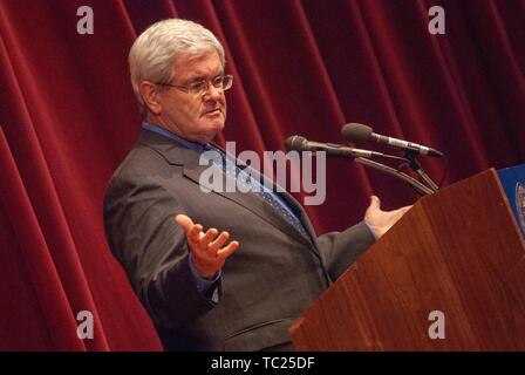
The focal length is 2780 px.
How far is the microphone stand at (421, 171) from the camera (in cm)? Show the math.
Opposite edges: (409, 150), (433, 191)
True span across the view ≈ 9.1 cm
Apparent span = √((433 - 409)² + (191 - 150)²) = 48 px
Depth = focal length × true span / apparent span = 2780 × 9.1 / 48 = 527.0 cm
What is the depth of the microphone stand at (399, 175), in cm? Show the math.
Opposite edges: (359, 157), (432, 193)
True span across the view ≈ 15.4 cm
Apparent span = √((432 - 359)² + (193 - 157)²) = 81 px
Depth = focal length × true span / apparent span = 2780 × 15.4 / 81 = 528.5 cm
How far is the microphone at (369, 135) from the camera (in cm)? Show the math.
Opposite edges: (341, 133), (442, 152)
True span across the view ≈ 19.6 cm
Apparent span = √((442 - 341)² + (152 - 133)²) = 103 px
Depth = focal length × true span / apparent span = 2780 × 19.6 / 103 = 529.0 cm
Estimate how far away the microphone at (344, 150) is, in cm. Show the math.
Opposite edges: (285, 139), (401, 160)
True span across the view ≈ 22.3 cm
Apparent span = √((401 - 285)² + (160 - 139)²) = 118 px
Depth = focal length × true span / apparent span = 2780 × 22.3 / 118 = 525.4 cm
